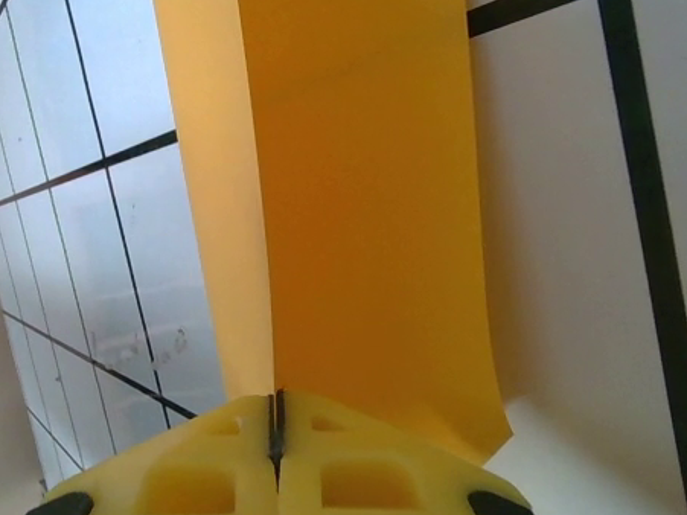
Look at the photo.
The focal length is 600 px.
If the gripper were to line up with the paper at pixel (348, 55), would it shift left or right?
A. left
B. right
B
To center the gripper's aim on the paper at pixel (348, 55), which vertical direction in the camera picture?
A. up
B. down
A
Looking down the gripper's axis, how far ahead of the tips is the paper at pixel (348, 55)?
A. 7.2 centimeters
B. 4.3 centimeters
B
